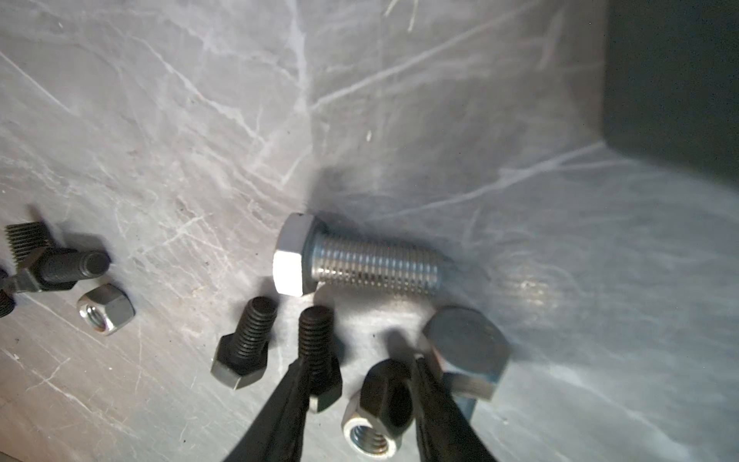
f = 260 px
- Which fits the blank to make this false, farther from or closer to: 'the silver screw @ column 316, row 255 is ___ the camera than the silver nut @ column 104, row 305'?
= farther from
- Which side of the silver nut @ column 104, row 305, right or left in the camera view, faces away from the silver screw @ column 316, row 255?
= left
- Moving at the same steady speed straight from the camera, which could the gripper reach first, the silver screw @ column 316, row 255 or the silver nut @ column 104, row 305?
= the silver screw
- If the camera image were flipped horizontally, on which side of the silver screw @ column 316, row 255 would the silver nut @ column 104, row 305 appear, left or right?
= right
